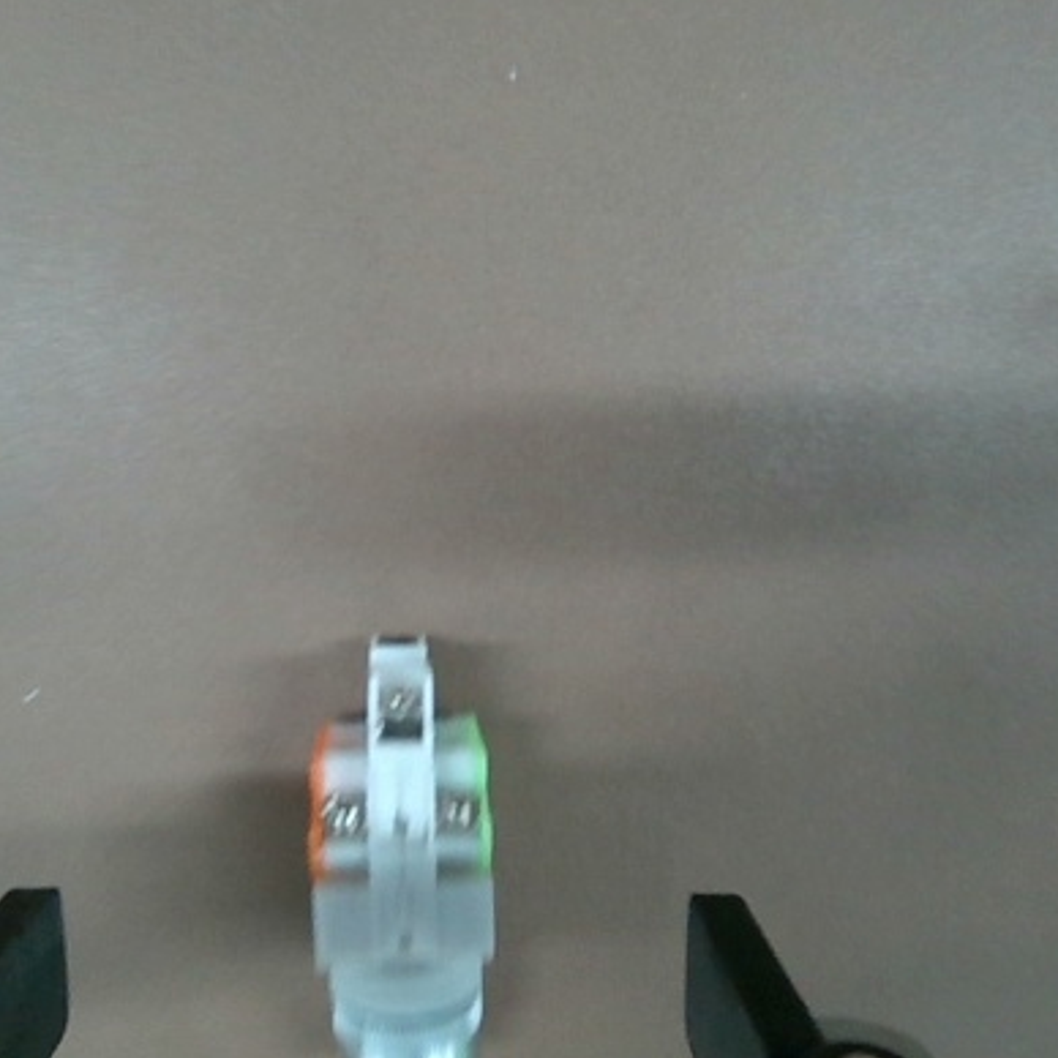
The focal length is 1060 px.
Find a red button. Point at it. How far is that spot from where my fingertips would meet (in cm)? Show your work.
Where the fingertips would meet: at (375, 953), depth ≈ 16.4 cm
Red button: at (399, 914), depth ≈ 17.4 cm
Ahead = object depth − fingertip depth = 17.4 − 16.4 = 1.0 cm
Right of the fingertips ≈ 0.3 cm
Down from the fingertips ≈ -0.3 cm
Straight-line distance = √(ahead² + right² + down²) = √(1.0² + 0.3² + (-0.3)²) = 1.1 cm
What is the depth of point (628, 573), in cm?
20.7
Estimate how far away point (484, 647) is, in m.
0.207
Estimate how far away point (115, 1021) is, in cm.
21.3
